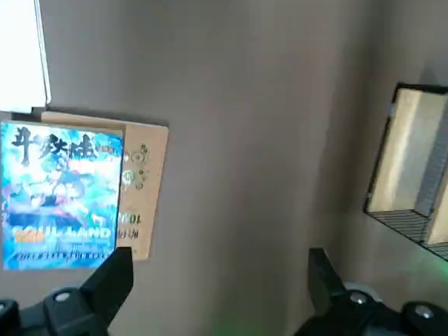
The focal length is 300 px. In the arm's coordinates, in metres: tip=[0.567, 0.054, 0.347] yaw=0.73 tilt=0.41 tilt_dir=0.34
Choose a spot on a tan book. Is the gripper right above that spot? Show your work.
Tan book: at (140, 190)
Spot straight below the gripper: (153, 132)
Error right in the image ≈ -0.027 m
Error up in the image ≈ -0.091 m
Image right, in the arm's axes = (cos(yaw), sin(yaw)) = (cos(0.73), sin(0.73)) = (0.745, 0.667)
Image up, in the arm's axes = (-sin(yaw), cos(yaw)) = (-0.667, 0.745)
Move = error right · image right + error up · image up = -0.027 · (0.745, 0.667) + (-0.091) · (-0.667, 0.745) = (0.041, -0.086) m
New position = tip + move = (0.567, 0.054) + (0.041, -0.086) = (0.608, -0.032) m
Length of the move = √(0.041² + (-0.086)²) = 0.095 m
Lined up (within 0.02 m)? 0.095 ≥ 0.02, so no
